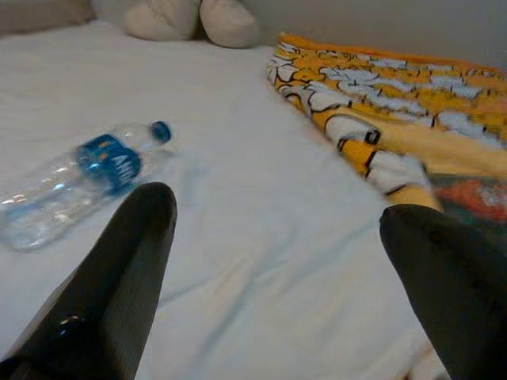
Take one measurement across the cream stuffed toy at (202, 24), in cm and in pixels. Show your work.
Real span ≈ 45.1 cm
Opposite edges: (123, 24), (257, 24)
Span in pixels = 257 − 123 = 134 px
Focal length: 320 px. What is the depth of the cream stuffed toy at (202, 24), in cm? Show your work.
Distance = focal length × real span / span in pixels = 320 × 45.1 / 134 = 107.7 cm
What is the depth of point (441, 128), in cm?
58.7
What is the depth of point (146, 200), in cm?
8.9
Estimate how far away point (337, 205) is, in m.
0.374
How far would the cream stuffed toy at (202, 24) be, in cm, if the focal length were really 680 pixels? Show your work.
Distance = focal length × real span / span in pixels = 680 × 45.1 / 134 = 228.9 cm
